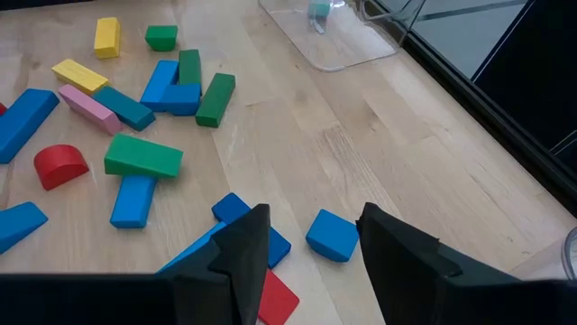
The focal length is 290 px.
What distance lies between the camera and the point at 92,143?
0.300 metres

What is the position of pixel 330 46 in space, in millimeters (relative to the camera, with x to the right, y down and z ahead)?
(58, -172, 423)

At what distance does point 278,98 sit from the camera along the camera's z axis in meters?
0.353

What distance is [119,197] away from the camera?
250 millimetres

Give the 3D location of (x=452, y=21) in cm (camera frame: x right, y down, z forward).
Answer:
(129.1, -114.6, 230.4)

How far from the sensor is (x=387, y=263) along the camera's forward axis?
8.2 cm

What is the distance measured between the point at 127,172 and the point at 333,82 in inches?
10.19

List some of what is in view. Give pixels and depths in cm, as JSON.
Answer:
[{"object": "blue cube", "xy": [332, 235], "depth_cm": 23.5}]

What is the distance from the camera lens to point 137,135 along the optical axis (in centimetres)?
30.8

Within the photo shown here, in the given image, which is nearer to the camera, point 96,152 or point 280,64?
point 96,152

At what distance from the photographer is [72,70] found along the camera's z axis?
1.116ft

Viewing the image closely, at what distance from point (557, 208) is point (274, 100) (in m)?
0.314

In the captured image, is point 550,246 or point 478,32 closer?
point 550,246

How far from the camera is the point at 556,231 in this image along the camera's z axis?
270 millimetres

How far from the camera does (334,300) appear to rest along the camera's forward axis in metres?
0.225

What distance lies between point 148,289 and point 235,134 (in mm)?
290

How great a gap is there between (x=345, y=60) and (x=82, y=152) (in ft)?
1.101

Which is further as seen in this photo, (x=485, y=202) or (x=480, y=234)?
(x=485, y=202)
